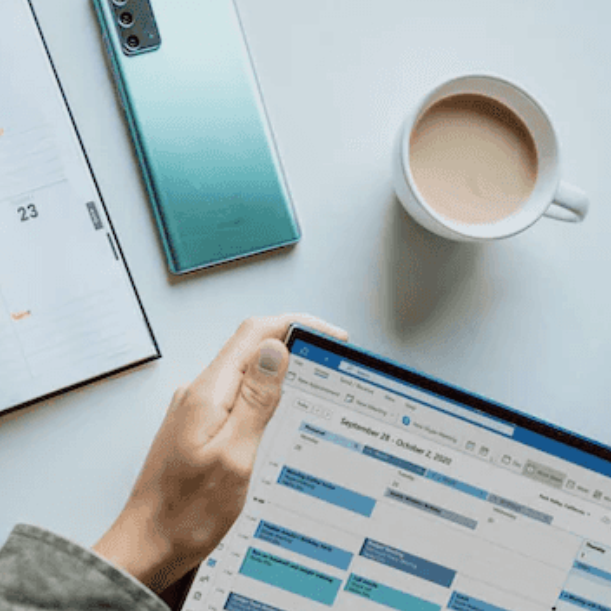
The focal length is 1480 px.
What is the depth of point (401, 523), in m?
0.762
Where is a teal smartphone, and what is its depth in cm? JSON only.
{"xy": [197, 111], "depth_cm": 79.5}
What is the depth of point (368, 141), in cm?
81.9
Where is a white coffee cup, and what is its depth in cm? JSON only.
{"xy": [545, 179], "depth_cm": 77.5}
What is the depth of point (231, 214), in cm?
79.6
